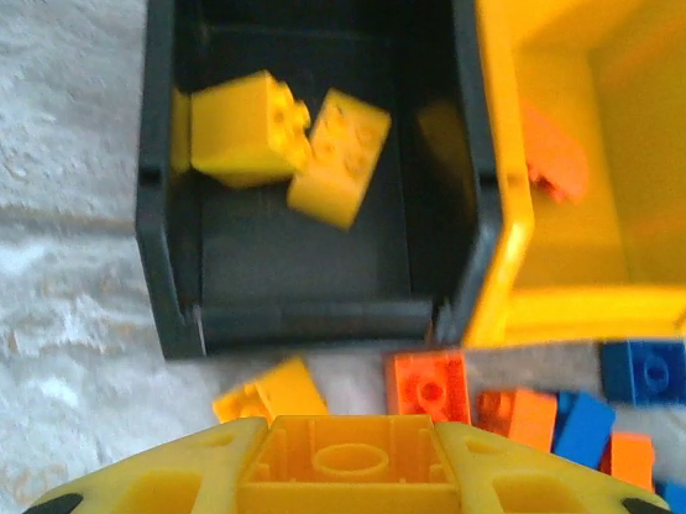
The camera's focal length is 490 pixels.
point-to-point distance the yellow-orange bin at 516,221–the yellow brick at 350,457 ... 11 centimetres.
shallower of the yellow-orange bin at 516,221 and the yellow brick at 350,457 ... The yellow brick.
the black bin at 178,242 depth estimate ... 17 centimetres.
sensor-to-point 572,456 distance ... 20 centimetres.
